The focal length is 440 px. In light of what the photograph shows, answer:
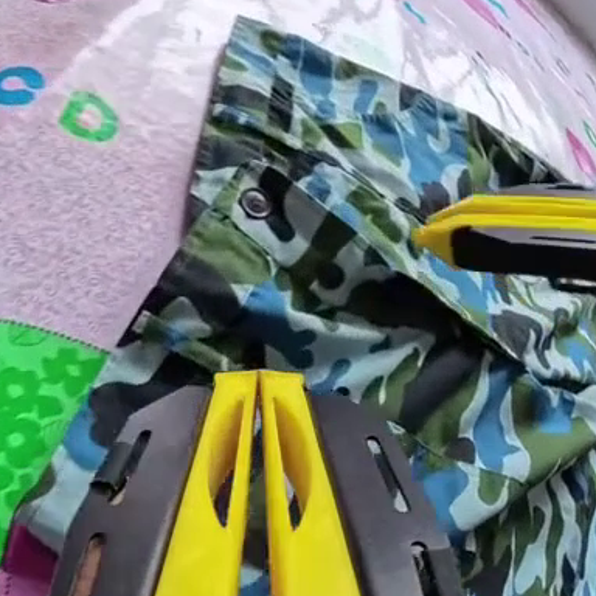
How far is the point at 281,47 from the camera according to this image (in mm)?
331

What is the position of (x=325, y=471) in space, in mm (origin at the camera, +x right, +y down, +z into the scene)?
(6, 36, 86)

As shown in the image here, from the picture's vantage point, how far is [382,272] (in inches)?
10.96

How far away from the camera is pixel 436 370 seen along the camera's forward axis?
292mm

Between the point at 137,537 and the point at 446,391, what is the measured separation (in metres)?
0.261

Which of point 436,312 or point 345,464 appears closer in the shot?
point 345,464

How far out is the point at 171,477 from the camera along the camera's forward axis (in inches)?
3.14

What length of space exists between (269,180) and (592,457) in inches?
17.01

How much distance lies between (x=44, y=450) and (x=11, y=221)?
0.121 meters

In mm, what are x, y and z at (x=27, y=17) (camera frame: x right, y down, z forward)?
(-188, -218, 252)

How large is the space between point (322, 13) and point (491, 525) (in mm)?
509

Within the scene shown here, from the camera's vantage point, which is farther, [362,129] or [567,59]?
[567,59]

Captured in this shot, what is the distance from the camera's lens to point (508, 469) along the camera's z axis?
0.914 ft

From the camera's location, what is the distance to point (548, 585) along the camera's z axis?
0.987 feet

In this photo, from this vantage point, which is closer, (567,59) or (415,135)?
(415,135)

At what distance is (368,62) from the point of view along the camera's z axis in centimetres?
42.6

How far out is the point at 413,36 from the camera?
1.699 ft

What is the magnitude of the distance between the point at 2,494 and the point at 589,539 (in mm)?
517

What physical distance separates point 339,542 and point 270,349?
0.162 meters

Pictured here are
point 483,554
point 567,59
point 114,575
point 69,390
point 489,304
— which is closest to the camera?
point 114,575

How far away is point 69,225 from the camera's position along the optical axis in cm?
21.4

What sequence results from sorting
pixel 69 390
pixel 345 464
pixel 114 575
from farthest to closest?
pixel 69 390, pixel 345 464, pixel 114 575

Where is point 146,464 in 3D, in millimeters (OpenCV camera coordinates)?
(-31, 34, 82)
